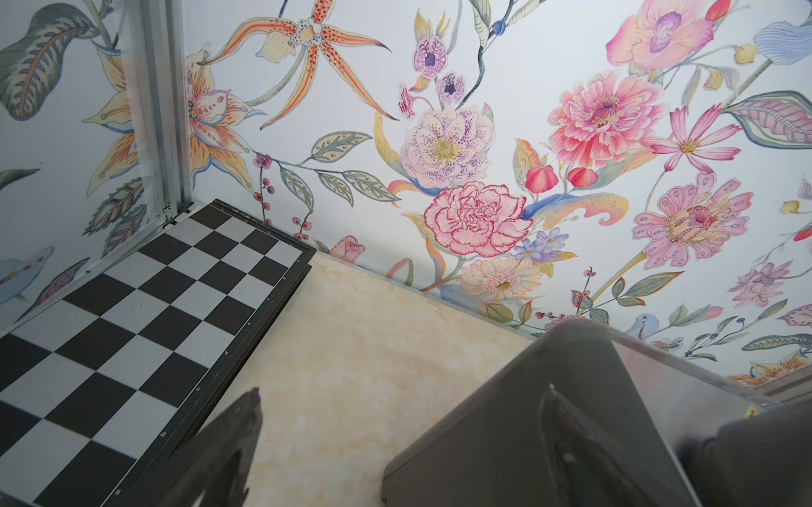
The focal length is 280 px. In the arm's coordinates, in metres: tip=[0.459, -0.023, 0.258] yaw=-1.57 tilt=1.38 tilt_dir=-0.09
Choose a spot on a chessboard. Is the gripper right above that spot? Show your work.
Chessboard: pixel (119, 366)
Going straight down, the gripper lands: below the picture
Error right in the picture ≈ -0.168 m
Error up in the picture ≈ 0.085 m
Picture right, in the arm's axes = (cos(yaw), sin(yaw)) = (cos(-1.57), sin(-1.57)) = (0.001, -1.000)
Picture up, in the arm's axes = (-sin(yaw), cos(yaw)) = (1.000, 0.001)
Move = error right * picture right + error up * picture up = -0.168 * (0.001, -1.000) + 0.085 * (1.000, 0.001) = (0.085, 0.168) m
New position = tip + move = (0.459, -0.023) + (0.085, 0.168) = (0.544, 0.145) m
Length of the move = sqrt(0.085^2 + 0.168^2) = 0.188 m
Lined up (within 0.02 m)? 0.188 >= 0.02, so no
